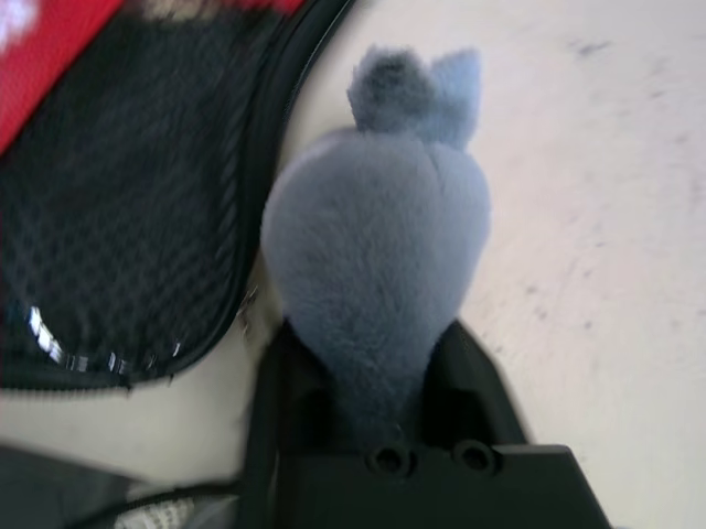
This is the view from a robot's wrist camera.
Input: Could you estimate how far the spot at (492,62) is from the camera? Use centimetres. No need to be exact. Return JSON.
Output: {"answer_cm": 20}
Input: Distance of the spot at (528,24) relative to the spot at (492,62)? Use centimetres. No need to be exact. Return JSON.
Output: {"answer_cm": 3}
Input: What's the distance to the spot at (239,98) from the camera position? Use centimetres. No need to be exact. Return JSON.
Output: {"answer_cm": 16}
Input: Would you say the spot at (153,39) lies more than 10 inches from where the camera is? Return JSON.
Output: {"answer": false}
